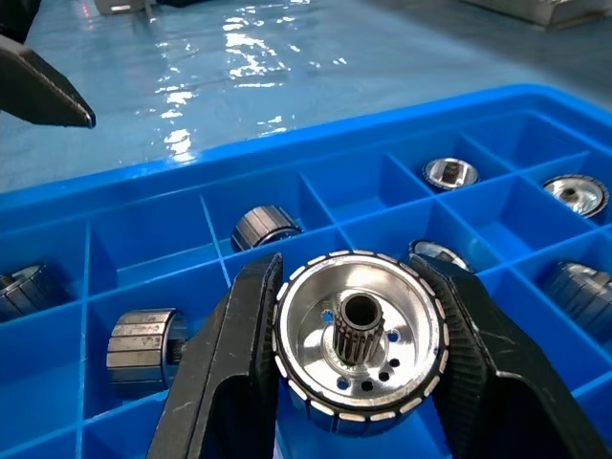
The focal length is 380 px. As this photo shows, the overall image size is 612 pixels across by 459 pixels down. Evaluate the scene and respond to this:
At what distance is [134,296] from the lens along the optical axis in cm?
15.7

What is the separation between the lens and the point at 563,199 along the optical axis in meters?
0.210

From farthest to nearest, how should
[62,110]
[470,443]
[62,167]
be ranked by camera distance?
1. [62,167]
2. [62,110]
3. [470,443]

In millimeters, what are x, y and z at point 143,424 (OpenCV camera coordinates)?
(-53, 65, 126)

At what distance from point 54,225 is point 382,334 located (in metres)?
0.167

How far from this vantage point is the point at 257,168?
0.665 feet

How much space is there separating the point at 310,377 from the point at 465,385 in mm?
28

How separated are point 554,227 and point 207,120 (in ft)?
0.939

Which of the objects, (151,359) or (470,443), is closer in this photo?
(470,443)

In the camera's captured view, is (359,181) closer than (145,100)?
Yes

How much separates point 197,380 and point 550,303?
0.485ft

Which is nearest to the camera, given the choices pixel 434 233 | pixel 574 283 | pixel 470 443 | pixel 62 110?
pixel 470 443

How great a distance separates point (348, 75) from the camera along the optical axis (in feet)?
1.389

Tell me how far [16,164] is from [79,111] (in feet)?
0.758

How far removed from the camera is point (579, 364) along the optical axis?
14.0 cm

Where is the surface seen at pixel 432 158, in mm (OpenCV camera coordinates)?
(85, -47, 244)

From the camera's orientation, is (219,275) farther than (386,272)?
Yes

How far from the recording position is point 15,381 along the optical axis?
0.157m

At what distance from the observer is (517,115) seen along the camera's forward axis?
250 mm

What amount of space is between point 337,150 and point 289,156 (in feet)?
0.095

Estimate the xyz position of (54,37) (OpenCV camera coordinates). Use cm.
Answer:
(-38.9, -30.3, 58.4)

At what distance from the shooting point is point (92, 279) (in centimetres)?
16.3

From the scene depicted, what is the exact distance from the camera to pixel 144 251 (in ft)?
0.659
